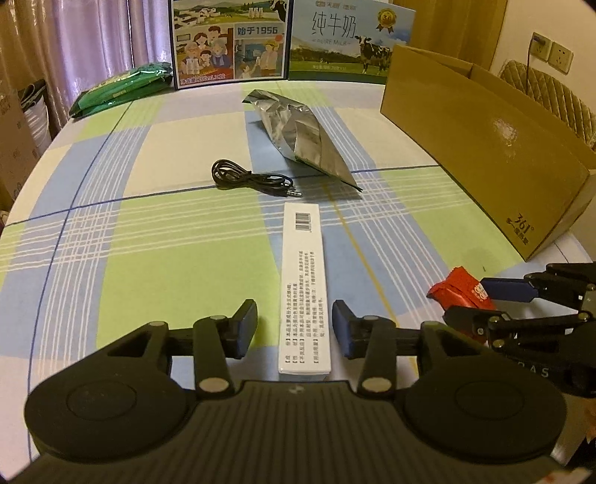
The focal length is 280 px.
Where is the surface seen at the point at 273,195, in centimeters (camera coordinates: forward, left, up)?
(27.1, 2.3, 4.2)

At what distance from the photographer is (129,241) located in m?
0.218

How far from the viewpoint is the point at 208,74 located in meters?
0.448

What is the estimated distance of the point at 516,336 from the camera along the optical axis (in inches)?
4.61

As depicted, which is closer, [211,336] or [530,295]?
[211,336]

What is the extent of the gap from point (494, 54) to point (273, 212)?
1.067 meters

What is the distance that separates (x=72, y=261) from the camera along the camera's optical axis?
0.643 feet

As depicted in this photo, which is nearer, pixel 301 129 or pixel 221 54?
pixel 301 129

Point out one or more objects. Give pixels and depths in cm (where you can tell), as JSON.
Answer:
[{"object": "silver bag", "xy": [309, 138], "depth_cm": 24.9}, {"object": "white box", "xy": [303, 283], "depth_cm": 15.0}, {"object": "black cable", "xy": [250, 179]}, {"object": "table", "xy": [149, 231], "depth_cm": 22.8}, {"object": "carton", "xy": [484, 149], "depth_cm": 25.6}]

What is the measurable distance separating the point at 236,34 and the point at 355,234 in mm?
435

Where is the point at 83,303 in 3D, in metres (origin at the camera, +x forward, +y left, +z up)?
(0.172, 0.172, -0.053)

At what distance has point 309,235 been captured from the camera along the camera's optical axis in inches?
6.92

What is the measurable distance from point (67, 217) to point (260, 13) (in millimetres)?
454

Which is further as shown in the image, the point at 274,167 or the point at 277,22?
the point at 277,22

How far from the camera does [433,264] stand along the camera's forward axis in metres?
0.226

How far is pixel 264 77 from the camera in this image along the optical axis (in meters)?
0.487

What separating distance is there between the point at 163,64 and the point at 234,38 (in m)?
0.147

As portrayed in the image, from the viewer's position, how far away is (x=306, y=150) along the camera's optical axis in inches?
9.42
